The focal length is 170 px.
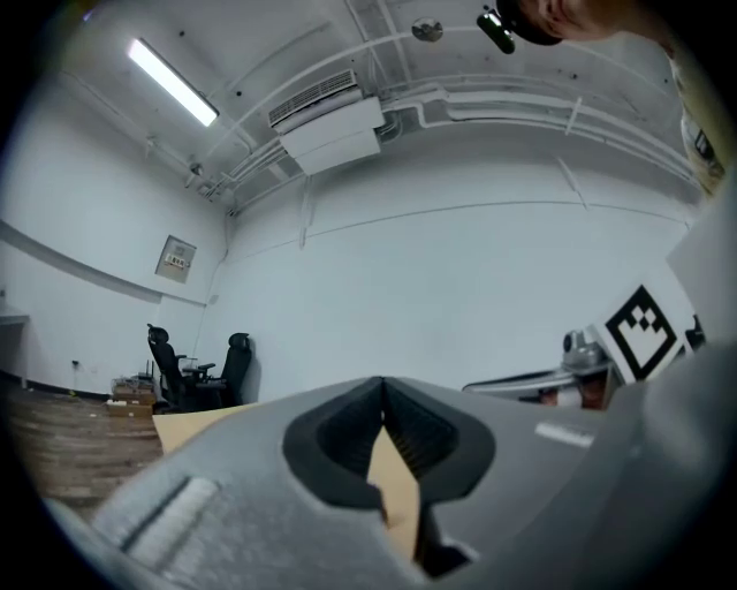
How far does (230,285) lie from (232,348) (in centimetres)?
90.4

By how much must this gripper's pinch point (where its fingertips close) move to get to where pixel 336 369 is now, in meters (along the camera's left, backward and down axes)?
(0.264, -0.997, 0.474)

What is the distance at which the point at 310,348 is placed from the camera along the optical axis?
48.10 inches

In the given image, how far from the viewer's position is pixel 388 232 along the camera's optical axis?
4.167 ft

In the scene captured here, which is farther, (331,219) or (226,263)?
(226,263)

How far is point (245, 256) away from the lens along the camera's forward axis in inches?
74.29

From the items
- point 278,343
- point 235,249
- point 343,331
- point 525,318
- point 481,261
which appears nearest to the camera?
point 525,318

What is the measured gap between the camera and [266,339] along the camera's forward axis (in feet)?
4.589

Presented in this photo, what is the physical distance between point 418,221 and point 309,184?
1.317 metres

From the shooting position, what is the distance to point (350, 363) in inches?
42.74

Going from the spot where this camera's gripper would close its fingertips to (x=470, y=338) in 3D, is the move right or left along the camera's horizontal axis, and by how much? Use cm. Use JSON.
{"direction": "right", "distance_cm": 53.4}

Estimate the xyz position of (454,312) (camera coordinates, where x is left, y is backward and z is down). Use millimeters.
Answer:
(-468, -966, 124)

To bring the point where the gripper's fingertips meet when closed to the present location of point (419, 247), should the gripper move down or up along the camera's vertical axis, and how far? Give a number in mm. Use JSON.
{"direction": "up", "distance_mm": 360}

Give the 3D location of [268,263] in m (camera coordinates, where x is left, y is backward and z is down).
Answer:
(1.119, -1.665, -0.302)

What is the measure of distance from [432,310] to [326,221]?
122.9cm

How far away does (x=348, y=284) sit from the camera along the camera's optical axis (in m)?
1.260

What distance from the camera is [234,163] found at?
1.559 metres

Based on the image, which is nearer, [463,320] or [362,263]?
[463,320]

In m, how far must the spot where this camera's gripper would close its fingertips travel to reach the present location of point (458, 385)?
0.984

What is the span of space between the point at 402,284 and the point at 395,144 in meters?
1.637

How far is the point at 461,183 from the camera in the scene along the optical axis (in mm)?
1178

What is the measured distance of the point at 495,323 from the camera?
2.851 ft

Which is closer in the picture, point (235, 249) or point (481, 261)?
point (481, 261)

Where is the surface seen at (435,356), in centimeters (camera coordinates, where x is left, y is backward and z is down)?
(-35.1, -93.2, 37.2)

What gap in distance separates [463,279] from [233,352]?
6.743ft

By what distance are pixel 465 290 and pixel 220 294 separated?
2.793 meters

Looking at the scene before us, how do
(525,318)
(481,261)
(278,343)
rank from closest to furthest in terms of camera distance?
(525,318) < (481,261) < (278,343)
